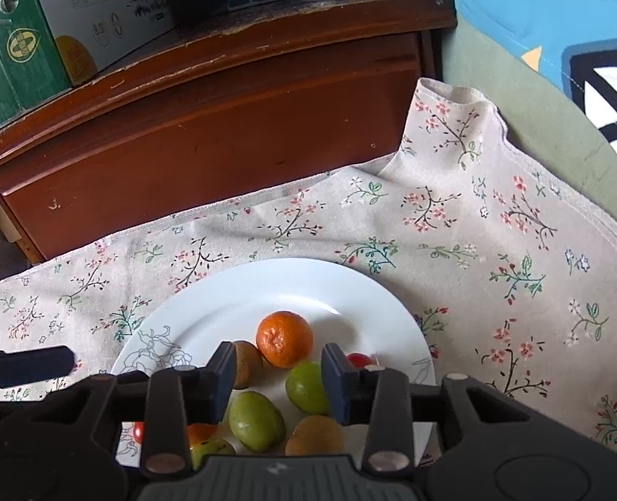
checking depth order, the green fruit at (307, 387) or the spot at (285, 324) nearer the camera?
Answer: The green fruit at (307, 387).
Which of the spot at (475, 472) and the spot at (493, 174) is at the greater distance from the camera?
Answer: The spot at (493, 174).
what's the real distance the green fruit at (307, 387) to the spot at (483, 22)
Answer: Approx. 264 mm.
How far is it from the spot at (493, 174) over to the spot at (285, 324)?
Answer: Approx. 178 mm.
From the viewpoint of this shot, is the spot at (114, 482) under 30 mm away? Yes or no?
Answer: No.
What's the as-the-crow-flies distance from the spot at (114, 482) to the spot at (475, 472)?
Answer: Approx. 59 mm.
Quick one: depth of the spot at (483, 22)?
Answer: Approx. 212 mm.
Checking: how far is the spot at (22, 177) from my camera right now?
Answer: Approx. 291 mm.
